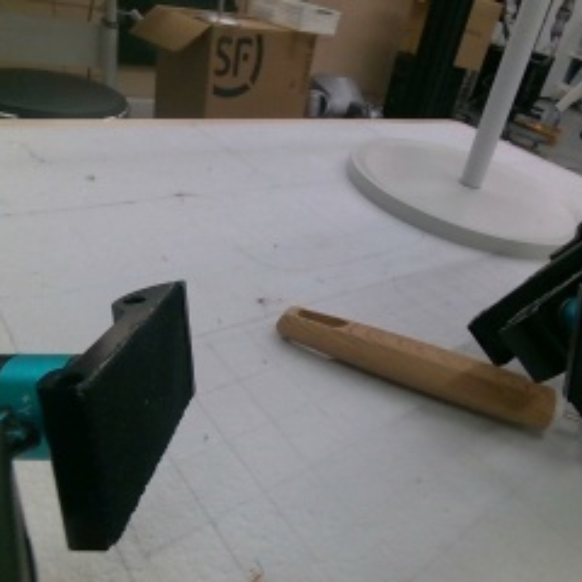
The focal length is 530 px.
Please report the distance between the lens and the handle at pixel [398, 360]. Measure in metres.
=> Around 0.221 metres.
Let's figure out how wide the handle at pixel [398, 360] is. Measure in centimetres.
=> Roughly 2.1 centimetres.
